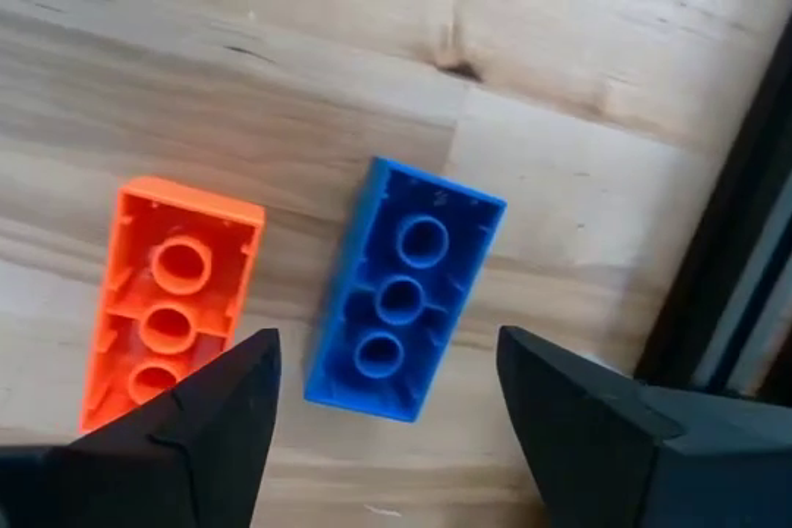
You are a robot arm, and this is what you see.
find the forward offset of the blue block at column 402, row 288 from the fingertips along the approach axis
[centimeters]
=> 2.0 cm
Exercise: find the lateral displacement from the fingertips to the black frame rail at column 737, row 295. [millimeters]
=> 104 mm right
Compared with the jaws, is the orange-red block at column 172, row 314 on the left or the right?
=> left
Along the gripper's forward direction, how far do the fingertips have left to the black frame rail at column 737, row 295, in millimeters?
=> 32 mm
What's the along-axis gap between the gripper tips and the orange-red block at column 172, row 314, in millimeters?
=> 10 mm
